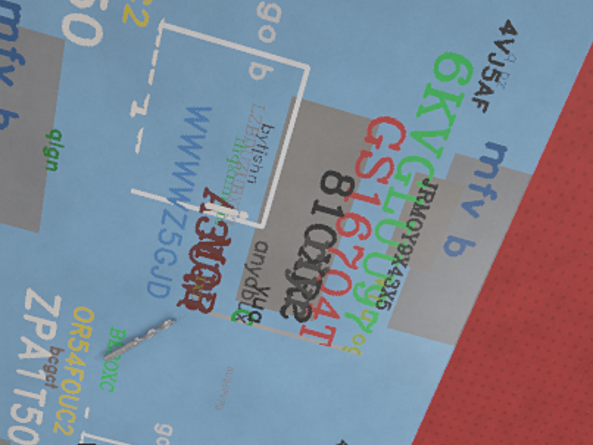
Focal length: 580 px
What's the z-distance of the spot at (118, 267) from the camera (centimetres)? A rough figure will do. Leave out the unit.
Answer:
38
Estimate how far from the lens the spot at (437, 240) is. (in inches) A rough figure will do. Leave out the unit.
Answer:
15
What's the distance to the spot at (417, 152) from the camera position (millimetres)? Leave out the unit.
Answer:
360
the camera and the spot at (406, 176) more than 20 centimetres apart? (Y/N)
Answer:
Y
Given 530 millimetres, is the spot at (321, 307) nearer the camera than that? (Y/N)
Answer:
Y
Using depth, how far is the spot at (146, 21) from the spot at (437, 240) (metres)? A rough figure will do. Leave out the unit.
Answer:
0.22
